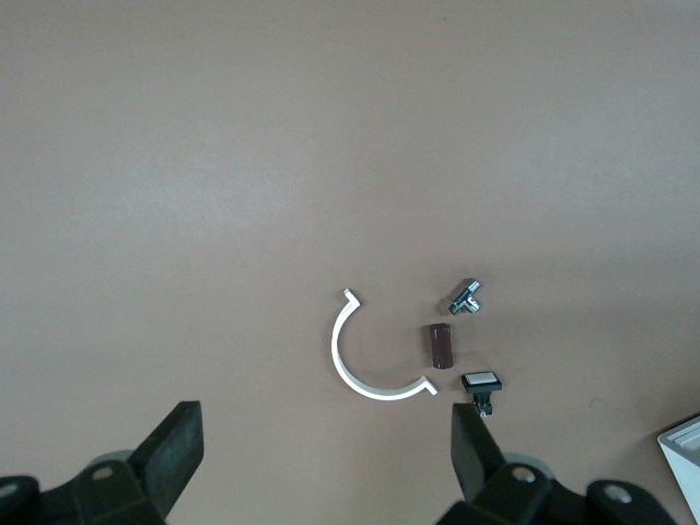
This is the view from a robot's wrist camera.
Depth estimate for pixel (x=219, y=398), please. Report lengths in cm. Looks like 63.7 centimetres.
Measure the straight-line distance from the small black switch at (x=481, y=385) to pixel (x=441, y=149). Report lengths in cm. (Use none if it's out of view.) Roughly 34.3 centimetres.
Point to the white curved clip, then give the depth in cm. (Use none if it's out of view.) (x=352, y=378), 62.7 centimetres
